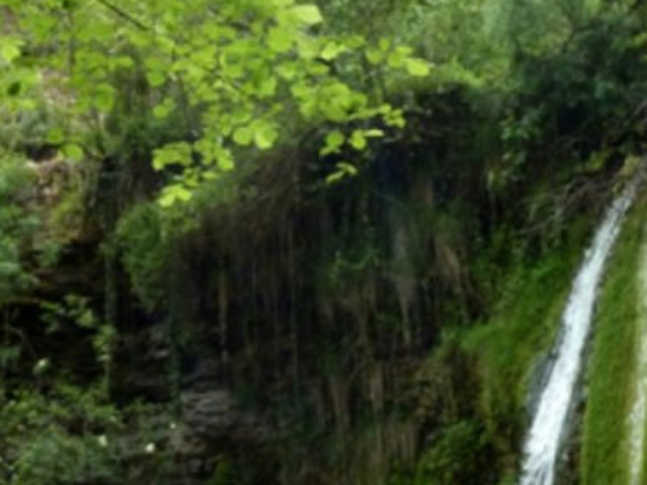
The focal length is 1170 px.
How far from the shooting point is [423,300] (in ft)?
54.1

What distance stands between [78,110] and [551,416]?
9.92 meters

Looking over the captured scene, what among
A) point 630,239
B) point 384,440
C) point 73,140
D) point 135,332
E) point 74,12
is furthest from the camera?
point 135,332

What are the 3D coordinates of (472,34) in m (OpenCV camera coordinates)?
(2.04, -2.84, 16.22)

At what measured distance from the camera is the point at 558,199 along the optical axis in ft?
49.6

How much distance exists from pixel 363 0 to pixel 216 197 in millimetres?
3365

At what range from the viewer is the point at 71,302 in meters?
18.3

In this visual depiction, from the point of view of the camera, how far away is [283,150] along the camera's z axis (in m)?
16.6

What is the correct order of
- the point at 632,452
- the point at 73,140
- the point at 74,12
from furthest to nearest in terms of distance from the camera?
the point at 632,452 > the point at 73,140 > the point at 74,12

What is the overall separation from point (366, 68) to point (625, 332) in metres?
5.17

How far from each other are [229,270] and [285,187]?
5.91 feet

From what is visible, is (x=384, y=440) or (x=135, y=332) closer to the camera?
(x=384, y=440)

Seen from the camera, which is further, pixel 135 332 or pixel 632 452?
pixel 135 332

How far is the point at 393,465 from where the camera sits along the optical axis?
15.9m

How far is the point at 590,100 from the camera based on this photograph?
592 inches

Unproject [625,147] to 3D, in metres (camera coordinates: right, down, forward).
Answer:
(3.79, -1.19, 14.87)

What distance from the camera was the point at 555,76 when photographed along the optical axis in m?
15.1

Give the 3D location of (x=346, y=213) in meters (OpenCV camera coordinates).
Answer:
(0.33, -0.43, 17.18)

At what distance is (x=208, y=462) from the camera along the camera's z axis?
58.4 feet

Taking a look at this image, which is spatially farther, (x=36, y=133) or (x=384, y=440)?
(x=36, y=133)

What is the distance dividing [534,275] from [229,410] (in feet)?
17.6

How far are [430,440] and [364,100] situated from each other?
40.5 feet

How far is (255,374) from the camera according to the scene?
17.8m
